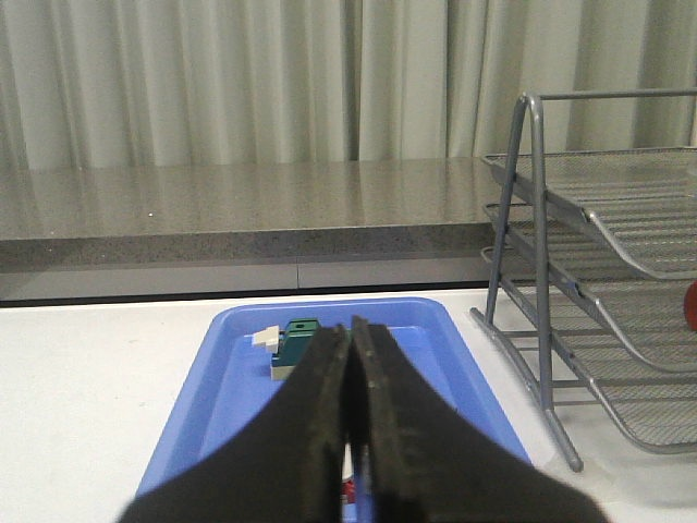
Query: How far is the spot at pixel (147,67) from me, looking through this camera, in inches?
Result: 46.3
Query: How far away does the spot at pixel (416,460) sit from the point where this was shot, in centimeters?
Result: 6.7
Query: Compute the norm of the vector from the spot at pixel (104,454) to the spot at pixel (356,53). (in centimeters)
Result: 99.8
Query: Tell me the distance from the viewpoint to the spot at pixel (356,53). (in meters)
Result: 1.208
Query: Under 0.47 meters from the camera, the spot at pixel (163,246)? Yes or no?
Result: No.
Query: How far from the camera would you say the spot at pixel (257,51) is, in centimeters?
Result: 119.0
